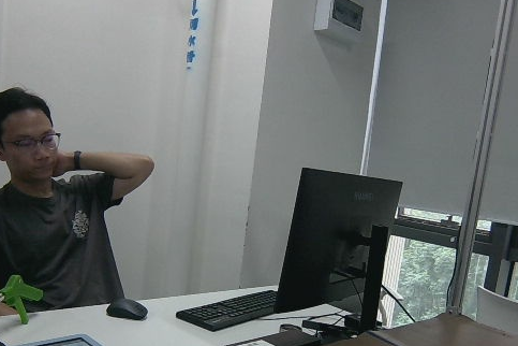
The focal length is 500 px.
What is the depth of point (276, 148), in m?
2.503
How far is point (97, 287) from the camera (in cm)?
157.2
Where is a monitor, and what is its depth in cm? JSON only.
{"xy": [344, 212], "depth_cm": 118.2}
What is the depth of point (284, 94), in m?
2.468
